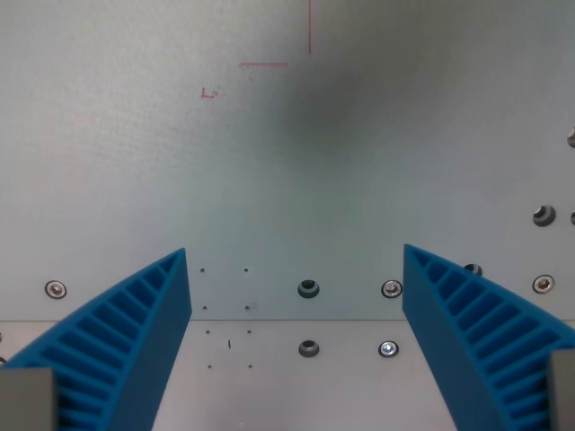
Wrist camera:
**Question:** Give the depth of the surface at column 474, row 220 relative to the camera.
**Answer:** 43.4 cm

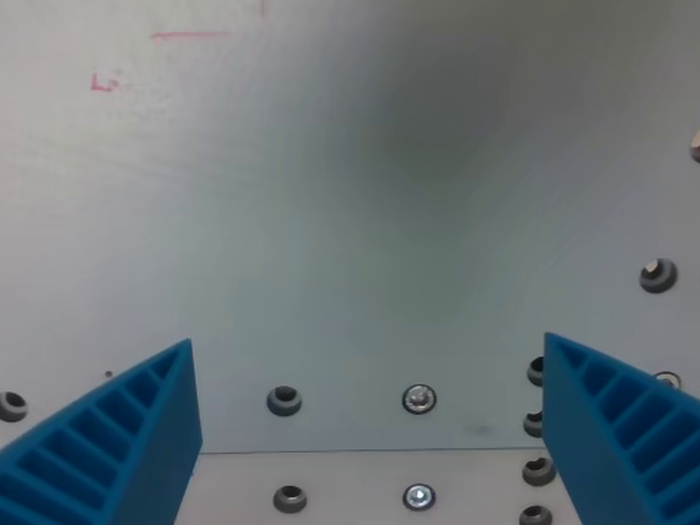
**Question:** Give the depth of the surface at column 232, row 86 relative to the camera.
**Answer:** 39.8 cm

